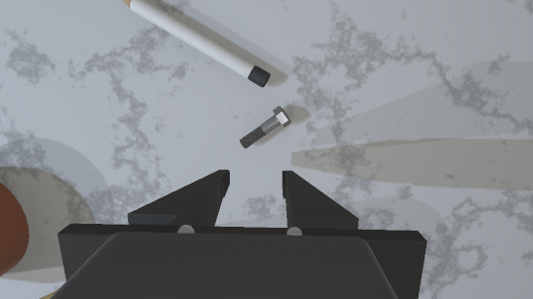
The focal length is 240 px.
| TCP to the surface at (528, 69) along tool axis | 2.9 cm. |
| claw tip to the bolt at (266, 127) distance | 3.4 cm. |
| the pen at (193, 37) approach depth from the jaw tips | 2.4 cm. |
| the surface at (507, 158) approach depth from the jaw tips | 2.7 cm. |
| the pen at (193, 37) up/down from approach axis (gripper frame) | 8.3 cm up. |
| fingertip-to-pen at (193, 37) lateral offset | 4.0 cm left. |
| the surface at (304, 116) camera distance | 16.4 cm. |
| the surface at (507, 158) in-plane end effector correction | 17.2 cm right, 0.2 cm up. |
